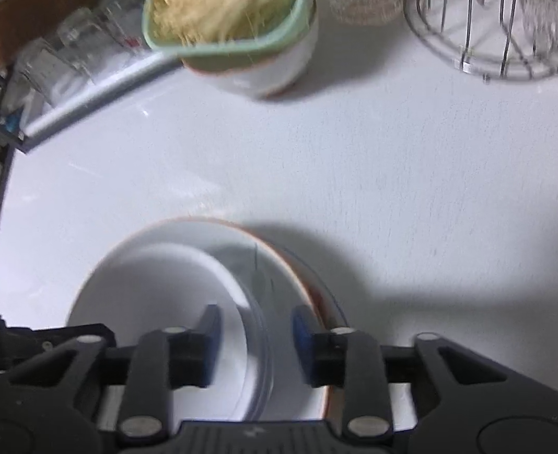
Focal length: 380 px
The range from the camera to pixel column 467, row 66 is twenty-seven centimetres.
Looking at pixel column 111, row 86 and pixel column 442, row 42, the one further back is pixel column 111, row 86.
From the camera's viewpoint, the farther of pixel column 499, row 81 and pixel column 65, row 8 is pixel column 65, row 8.
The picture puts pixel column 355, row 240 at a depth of twenty-six centimetres.
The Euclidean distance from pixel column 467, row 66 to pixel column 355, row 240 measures eighteen centimetres.
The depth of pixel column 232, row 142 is thirty-two centimetres.
